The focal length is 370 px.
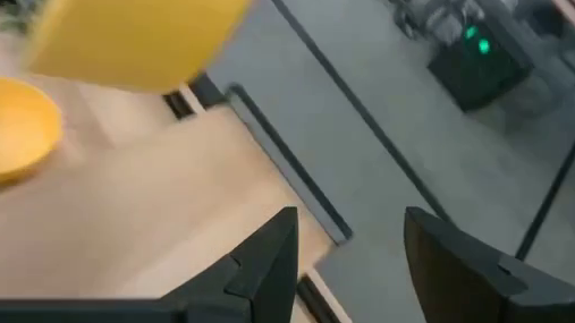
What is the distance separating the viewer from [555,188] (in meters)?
2.28

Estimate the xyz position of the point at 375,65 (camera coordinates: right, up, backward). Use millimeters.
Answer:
(560, 608, -2269)

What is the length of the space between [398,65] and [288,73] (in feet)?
2.89

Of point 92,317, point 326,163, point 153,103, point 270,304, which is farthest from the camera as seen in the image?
point 326,163

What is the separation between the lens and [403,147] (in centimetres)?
202.0

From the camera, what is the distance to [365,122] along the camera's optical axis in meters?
1.99

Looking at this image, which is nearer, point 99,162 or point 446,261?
point 446,261

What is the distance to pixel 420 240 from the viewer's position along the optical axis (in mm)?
90

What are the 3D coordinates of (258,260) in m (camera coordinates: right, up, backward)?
(-0.006, -0.019, -0.073)

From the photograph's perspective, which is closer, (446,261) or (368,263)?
(446,261)

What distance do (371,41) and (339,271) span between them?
5.098 ft

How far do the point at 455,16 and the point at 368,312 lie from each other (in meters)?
2.20

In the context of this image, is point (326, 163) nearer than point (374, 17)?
Yes

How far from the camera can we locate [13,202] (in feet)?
0.97

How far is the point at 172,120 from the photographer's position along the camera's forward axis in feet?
1.82

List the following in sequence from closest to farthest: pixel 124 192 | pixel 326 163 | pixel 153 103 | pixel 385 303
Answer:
pixel 124 192 → pixel 153 103 → pixel 385 303 → pixel 326 163

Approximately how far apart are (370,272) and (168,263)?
4.561 feet

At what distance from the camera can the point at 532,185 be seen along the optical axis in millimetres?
2189

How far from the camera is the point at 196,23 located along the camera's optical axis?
0.12 meters

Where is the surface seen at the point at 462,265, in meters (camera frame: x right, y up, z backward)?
(0.034, -0.020, -0.069)

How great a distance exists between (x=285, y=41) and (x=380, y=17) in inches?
36.98

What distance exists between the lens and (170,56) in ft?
0.43

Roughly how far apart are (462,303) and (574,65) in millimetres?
2636
